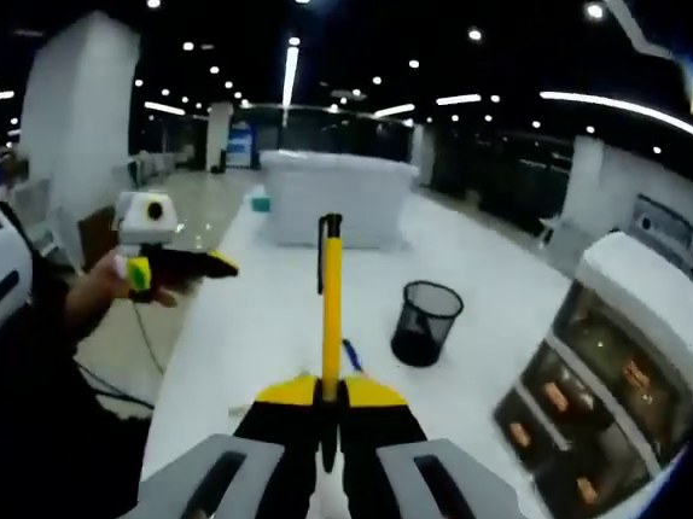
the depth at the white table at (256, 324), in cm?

Maybe 37.8 cm.

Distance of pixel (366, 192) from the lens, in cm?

63.2 cm, roughly.

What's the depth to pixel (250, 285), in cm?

47.6 cm, roughly.

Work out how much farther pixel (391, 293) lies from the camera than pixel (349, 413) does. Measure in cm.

43.5 cm farther.

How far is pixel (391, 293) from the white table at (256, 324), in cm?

Approximately 27.4 cm.

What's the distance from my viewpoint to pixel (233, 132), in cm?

Pixel (233, 132) sits about 536.6 cm away.

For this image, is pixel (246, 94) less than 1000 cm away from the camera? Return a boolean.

true

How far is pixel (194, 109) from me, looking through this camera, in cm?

Somewhere near 462.0 cm.

